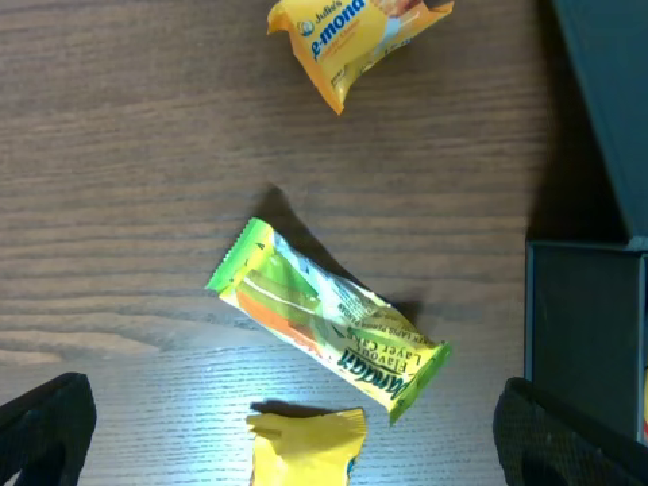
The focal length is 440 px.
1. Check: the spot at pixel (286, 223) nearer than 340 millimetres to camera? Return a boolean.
True
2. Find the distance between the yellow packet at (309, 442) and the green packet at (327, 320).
66 millimetres
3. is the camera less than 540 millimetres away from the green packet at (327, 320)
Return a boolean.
True
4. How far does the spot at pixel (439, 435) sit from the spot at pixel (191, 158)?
207 millimetres
